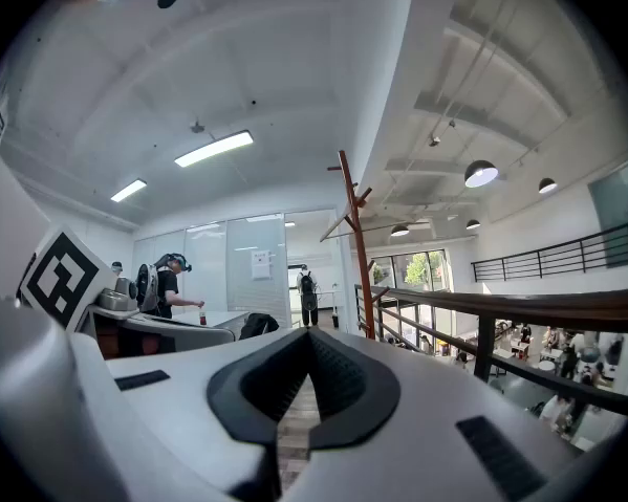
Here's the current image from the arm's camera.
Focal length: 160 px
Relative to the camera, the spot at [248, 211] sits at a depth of 274 cm.
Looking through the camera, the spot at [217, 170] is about 253 cm away.
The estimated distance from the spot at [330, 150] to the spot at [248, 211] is 189 cm.
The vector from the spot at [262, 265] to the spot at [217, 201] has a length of 169 cm.
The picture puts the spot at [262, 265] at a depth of 257 cm.
